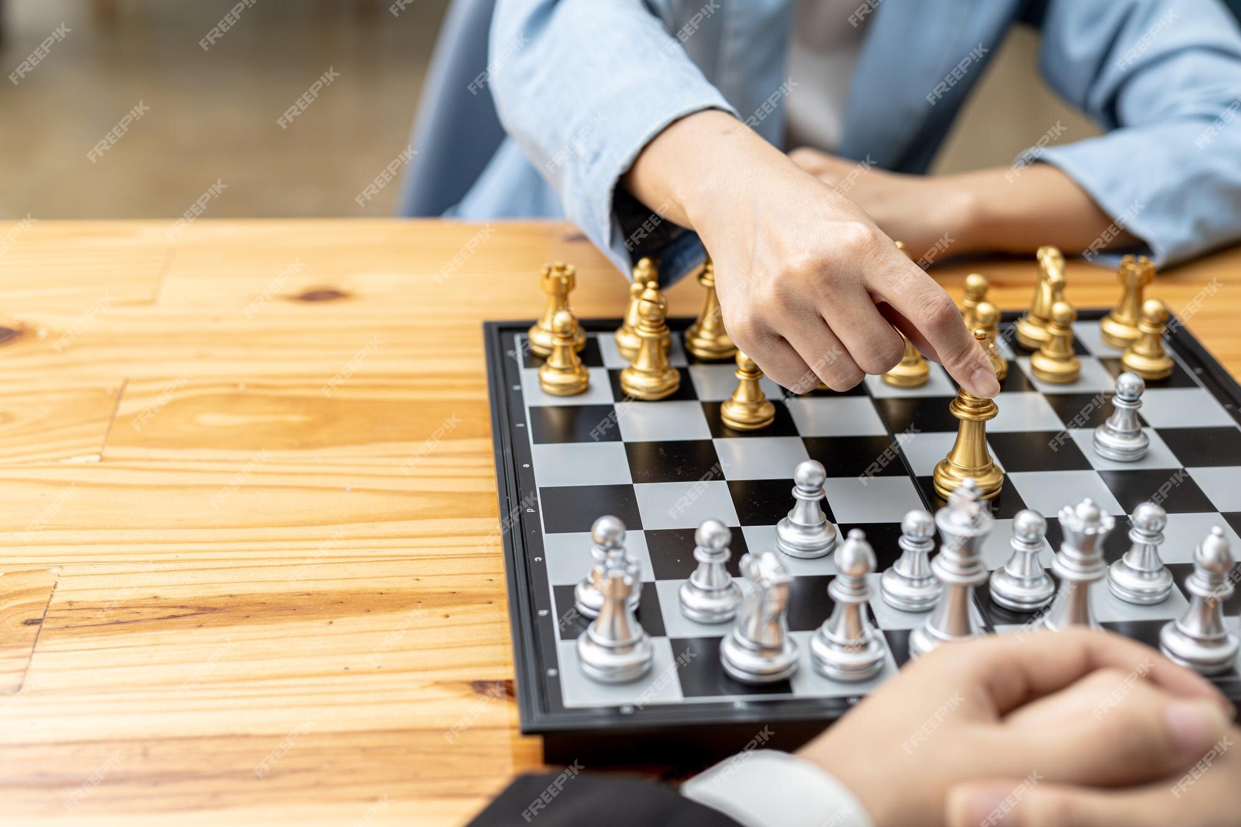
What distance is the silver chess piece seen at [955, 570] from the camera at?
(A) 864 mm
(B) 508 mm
B
